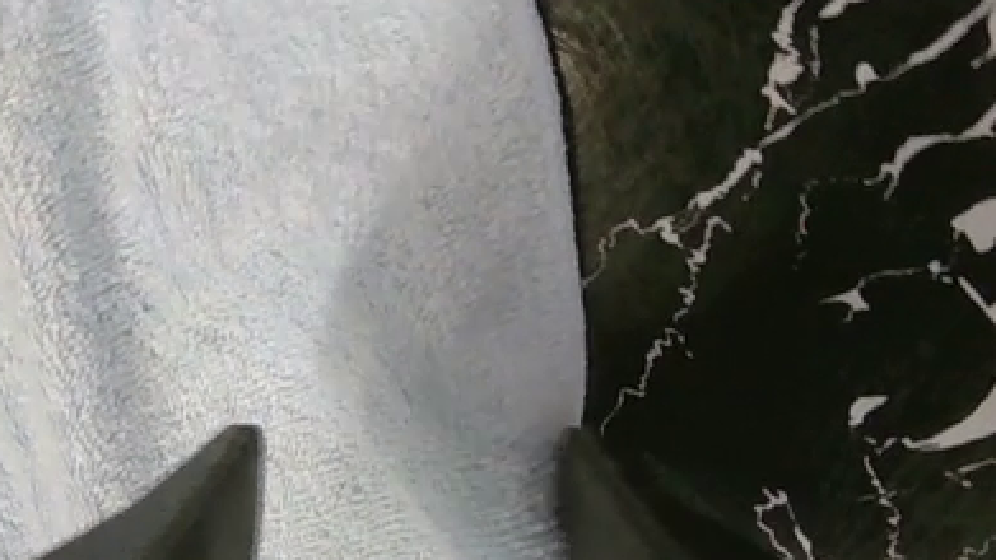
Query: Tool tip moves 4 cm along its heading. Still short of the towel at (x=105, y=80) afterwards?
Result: yes
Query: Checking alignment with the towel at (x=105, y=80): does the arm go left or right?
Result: left
